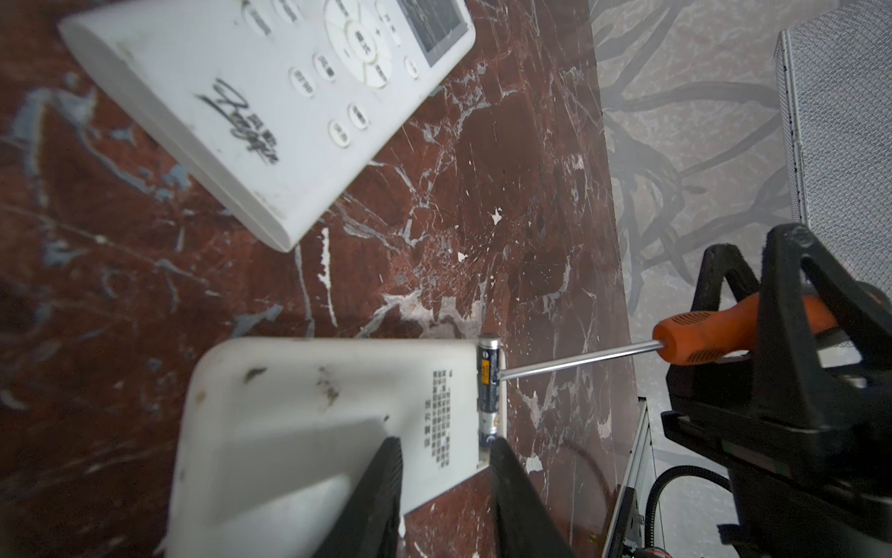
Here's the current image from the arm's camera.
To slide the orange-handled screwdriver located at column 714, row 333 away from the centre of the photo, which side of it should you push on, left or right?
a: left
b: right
a
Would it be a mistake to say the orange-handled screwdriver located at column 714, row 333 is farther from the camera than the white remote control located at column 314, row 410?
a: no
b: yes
a
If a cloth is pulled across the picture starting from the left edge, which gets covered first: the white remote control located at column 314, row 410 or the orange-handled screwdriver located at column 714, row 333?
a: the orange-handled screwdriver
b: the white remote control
b
